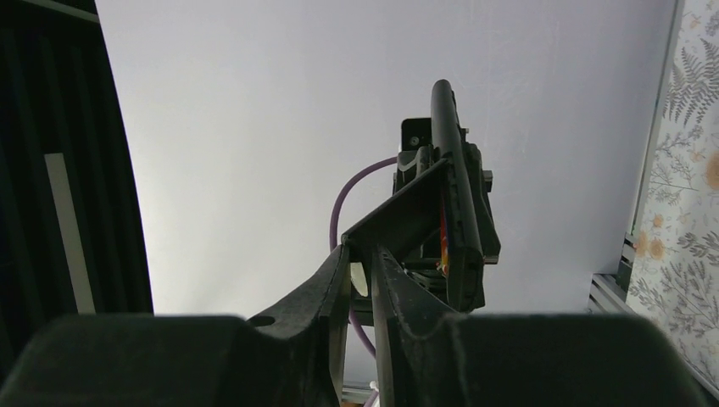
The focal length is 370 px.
(1) Which lies at a shorter distance from the camera: pixel (127,24) or pixel (103,138)?
Solution: pixel (127,24)
(2) what is distance of pixel (484,49) to the camera
Solution: approx. 23.4 in
(3) how far between pixel (103,138) and pixel (237,273)
Solution: approx. 71.4 in
(4) As seen in the photo, which lies farther from the camera: pixel (493,68) or pixel (167,164)?
Solution: pixel (167,164)
